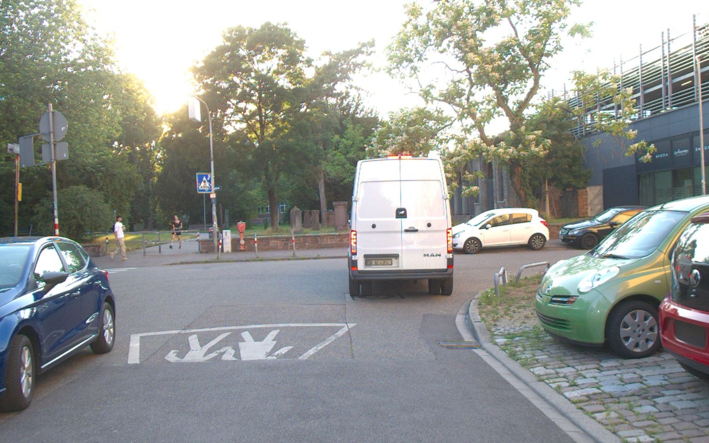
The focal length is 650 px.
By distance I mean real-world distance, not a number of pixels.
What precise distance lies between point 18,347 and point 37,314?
548mm

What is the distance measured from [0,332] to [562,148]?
115 ft

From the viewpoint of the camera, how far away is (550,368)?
6.77m

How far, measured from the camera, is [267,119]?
156ft

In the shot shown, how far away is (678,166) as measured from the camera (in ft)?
107

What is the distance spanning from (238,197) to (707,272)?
67.6 metres

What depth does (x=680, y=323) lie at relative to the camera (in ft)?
18.0

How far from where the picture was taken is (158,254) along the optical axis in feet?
98.1

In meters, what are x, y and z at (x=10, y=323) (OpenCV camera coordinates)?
(-2.79, 0.79, 5.23)

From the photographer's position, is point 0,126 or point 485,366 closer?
point 485,366

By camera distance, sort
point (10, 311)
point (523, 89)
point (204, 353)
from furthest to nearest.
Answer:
point (523, 89) → point (204, 353) → point (10, 311)

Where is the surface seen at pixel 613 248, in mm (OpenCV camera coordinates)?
(3124, 305, 7800)

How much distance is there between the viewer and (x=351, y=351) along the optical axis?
25.6 ft

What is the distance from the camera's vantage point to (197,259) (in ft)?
87.7

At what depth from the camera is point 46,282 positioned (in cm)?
607

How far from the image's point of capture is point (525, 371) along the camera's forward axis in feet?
22.4

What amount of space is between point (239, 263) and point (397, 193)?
1416 cm

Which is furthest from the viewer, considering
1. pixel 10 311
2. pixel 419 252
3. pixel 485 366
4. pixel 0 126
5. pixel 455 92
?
pixel 0 126

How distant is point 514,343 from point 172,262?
2064 cm

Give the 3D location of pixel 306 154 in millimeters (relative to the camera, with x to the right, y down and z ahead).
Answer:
(-3211, -4270, 43351)

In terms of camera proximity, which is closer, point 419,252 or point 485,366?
point 485,366

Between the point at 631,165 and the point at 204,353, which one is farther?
the point at 631,165

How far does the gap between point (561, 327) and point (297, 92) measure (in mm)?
39459
